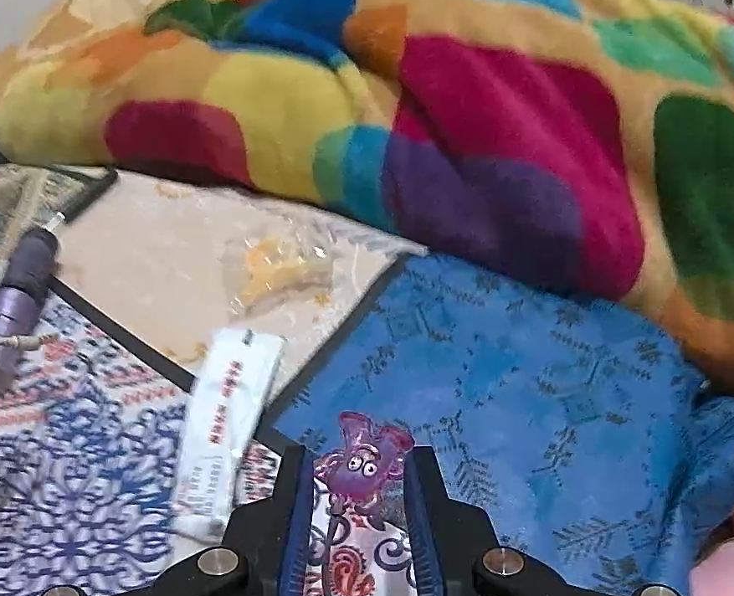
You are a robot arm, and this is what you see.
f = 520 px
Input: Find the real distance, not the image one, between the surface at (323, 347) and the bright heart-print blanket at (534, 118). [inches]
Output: 6.6 inches.
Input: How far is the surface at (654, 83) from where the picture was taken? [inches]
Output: 9.6 inches.
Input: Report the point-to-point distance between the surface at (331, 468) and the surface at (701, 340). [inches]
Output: 7.5 inches.
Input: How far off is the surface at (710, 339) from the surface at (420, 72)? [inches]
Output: 8.6 inches.
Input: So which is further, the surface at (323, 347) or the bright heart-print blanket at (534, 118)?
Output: The bright heart-print blanket at (534, 118).
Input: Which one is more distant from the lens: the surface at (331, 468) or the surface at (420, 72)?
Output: The surface at (420, 72).
